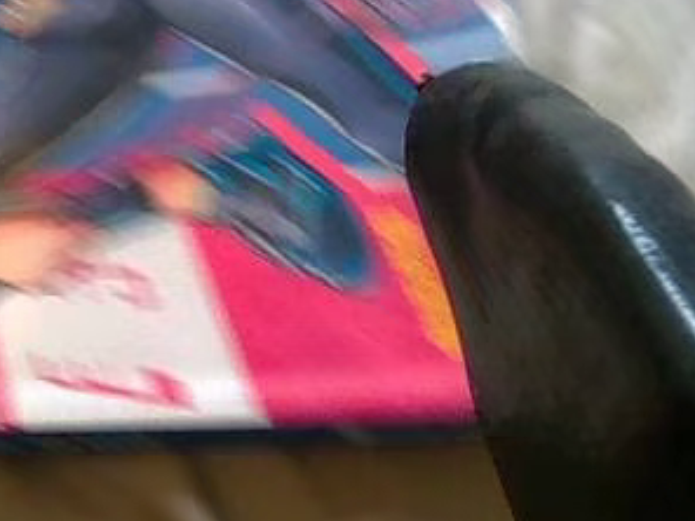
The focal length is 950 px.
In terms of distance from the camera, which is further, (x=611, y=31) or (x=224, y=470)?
(x=611, y=31)

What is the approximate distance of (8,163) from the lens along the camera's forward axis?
7.44 inches

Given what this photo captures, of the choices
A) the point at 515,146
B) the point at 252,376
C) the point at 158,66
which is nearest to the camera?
the point at 515,146

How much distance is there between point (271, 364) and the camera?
171 mm

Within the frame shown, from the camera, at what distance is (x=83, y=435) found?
0.545 ft

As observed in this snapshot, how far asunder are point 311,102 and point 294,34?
17 mm

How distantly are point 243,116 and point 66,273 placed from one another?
4.9cm

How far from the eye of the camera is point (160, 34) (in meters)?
0.202

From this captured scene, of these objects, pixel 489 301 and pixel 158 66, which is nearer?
pixel 489 301

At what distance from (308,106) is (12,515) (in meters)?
0.101

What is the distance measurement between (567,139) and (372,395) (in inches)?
4.01

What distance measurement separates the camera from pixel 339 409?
16.9 cm

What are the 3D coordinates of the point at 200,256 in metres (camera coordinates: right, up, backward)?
(-0.029, 0.001, -0.181)

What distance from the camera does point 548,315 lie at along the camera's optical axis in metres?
0.072

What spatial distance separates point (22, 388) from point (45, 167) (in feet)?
0.160

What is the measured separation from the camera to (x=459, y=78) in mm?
91

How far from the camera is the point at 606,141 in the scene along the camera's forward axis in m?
0.073

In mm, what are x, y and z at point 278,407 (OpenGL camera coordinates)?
(-13, -26, -169)

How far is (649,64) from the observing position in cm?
21.5

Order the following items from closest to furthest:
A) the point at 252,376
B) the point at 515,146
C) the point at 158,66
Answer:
1. the point at 515,146
2. the point at 252,376
3. the point at 158,66

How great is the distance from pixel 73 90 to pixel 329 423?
9.0 centimetres

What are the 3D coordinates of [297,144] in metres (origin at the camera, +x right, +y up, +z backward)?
(-0.011, 0.023, -0.190)

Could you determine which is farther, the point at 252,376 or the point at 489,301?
the point at 252,376
